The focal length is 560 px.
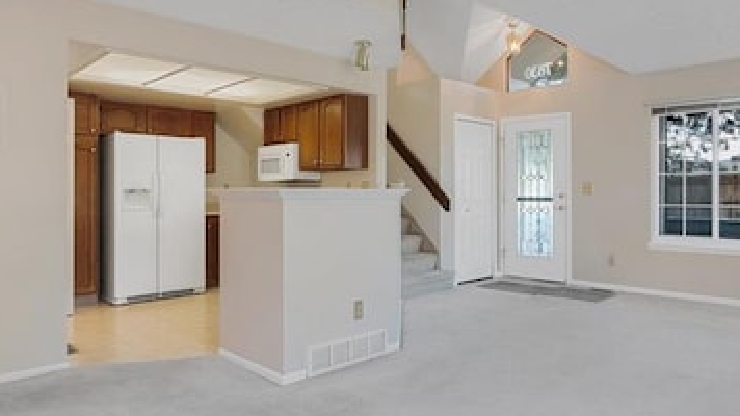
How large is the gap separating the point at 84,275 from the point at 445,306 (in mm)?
3399

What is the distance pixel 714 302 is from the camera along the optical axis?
507 cm

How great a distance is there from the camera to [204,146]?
6.34 metres

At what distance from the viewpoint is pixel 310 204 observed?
135 inches

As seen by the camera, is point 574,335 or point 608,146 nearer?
point 574,335

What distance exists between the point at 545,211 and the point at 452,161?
1.31 meters

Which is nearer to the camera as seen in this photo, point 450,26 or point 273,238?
point 273,238

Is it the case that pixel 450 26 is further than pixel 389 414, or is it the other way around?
pixel 450 26

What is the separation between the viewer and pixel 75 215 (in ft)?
18.2

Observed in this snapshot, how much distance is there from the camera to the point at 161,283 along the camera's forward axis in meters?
5.82

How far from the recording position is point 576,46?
559 centimetres

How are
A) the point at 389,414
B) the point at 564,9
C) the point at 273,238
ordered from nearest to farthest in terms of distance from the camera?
1. the point at 389,414
2. the point at 273,238
3. the point at 564,9

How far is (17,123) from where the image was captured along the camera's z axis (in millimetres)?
3503

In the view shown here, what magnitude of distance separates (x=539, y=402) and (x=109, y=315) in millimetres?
3931

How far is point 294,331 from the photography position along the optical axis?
3352 millimetres

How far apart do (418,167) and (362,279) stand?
9.37 ft

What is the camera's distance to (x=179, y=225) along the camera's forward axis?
5933 mm

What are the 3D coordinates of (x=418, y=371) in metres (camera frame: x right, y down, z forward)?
(0.32, 0.99, 3.42)

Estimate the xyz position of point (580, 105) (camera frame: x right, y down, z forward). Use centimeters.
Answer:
(241, -117, 606)

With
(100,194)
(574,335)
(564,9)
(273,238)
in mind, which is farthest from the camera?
(100,194)

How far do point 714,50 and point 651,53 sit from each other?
0.55 meters

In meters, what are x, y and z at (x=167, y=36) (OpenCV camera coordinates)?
(-1.37, -1.19, 3.96)

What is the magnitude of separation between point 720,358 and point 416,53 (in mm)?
4426
